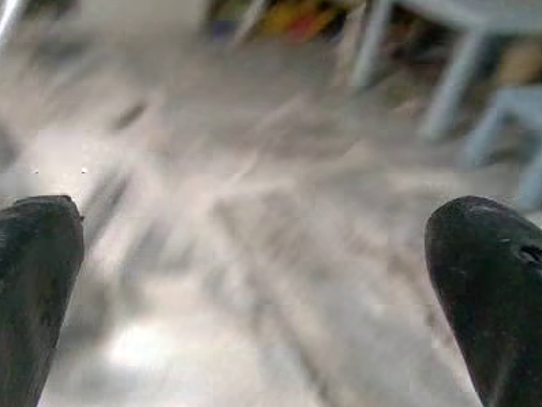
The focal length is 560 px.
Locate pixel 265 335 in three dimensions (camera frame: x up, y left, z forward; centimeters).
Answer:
(-27.1, 1.4, 115.2)

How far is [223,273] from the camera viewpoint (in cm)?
126.8

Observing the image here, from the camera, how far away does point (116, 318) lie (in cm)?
110.3

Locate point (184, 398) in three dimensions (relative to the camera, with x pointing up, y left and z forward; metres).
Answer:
(-0.351, 0.156, 0.996)

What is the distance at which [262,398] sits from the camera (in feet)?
3.387

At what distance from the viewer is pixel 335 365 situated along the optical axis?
1131 mm

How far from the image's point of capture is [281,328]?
117.8 cm

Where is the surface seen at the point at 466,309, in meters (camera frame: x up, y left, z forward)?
(-0.017, -0.031, 0.092)

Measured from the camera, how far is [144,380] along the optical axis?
3.302ft

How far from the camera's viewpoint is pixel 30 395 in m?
0.077

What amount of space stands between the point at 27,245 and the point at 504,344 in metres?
0.067

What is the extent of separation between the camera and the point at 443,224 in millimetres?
103

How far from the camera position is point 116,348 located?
1046mm

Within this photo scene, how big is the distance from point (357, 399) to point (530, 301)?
3.521 ft
